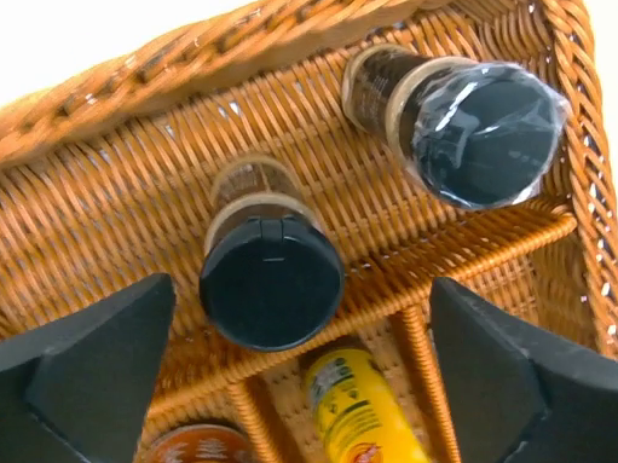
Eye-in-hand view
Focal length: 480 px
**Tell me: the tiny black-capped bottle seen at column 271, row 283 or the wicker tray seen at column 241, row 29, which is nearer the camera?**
The tiny black-capped bottle

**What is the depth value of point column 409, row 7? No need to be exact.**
187 mm

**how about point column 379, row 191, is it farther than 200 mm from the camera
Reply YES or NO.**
YES

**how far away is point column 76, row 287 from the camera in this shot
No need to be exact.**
228 mm

